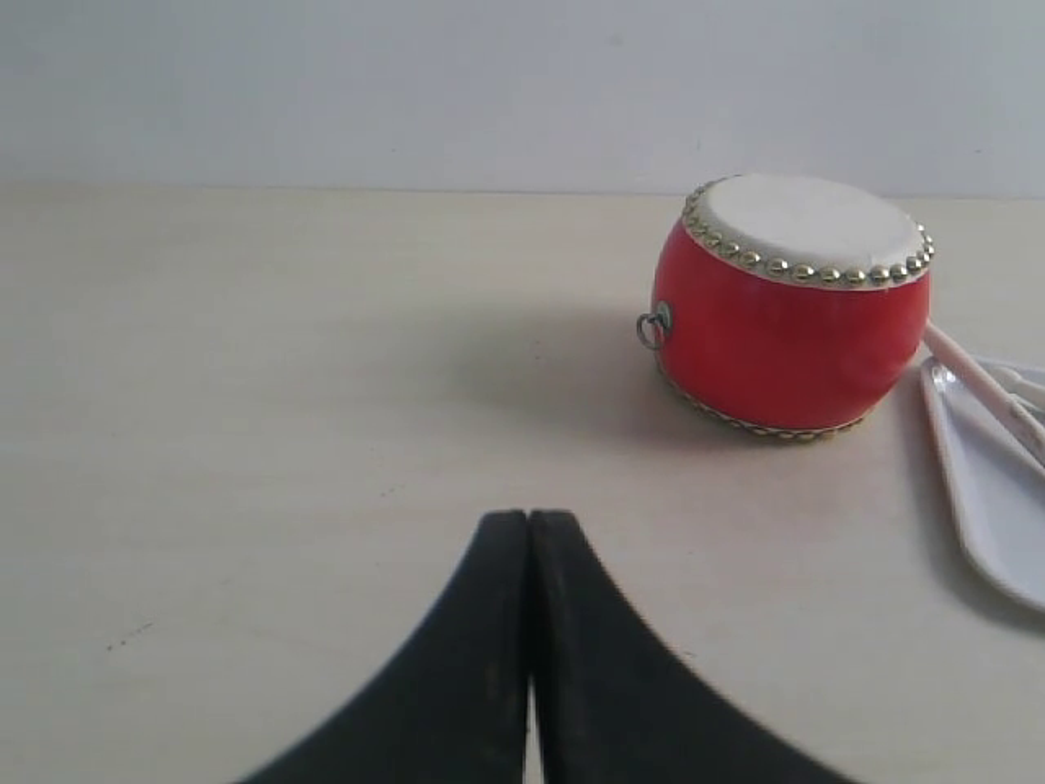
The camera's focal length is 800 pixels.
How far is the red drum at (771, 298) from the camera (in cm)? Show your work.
Actual size: about 13.4 cm
Edges: (659, 258), (914, 349)
Size in the image = sqrt((914 - 659)^2 + (349 - 258)^2) = 271 px
Distance from the camera = focal length * actual size / size in the image = 800 * 13.4 / 271 = 39.6 cm
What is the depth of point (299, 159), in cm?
65.3
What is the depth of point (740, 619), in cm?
33.0
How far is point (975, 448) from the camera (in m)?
0.428
